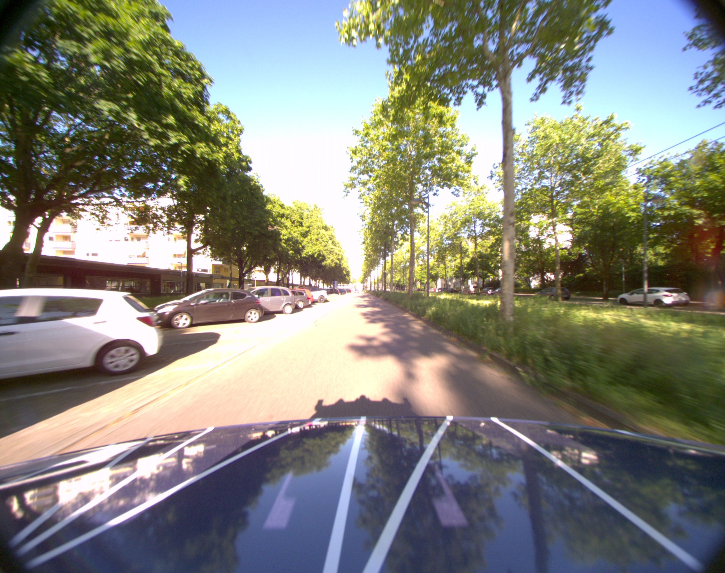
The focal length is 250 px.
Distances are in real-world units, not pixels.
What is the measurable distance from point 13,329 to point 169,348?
279 centimetres

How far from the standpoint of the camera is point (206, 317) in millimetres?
9663

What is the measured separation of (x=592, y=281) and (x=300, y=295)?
40.4 metres

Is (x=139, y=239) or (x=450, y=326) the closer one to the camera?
(x=450, y=326)

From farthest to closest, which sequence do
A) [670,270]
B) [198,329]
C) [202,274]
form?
[202,274] → [670,270] → [198,329]

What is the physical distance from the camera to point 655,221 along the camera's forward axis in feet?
63.8

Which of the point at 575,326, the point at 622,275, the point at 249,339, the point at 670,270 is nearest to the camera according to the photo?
the point at 575,326

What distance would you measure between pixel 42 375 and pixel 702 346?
9901 mm

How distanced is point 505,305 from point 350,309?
14.2m

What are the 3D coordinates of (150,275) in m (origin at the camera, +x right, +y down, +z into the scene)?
(-25.98, -1.67, 31.05)

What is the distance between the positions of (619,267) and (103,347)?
46.4m

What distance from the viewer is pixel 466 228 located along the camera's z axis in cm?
3201

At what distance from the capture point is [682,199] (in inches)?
667

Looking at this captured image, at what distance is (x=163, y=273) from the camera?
1202 inches

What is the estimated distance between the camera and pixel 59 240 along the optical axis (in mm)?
46794

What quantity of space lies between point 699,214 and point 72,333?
113ft

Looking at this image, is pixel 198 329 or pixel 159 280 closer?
pixel 198 329

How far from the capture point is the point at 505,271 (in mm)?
6309

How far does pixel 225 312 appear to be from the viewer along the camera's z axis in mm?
10102

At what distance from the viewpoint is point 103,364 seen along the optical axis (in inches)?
171

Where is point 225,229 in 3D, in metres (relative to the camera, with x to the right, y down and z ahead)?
(-8.26, -3.59, 15.19)

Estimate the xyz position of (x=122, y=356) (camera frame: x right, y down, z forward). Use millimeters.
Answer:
(-4244, 1176, 4482)

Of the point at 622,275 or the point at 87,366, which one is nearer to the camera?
the point at 87,366
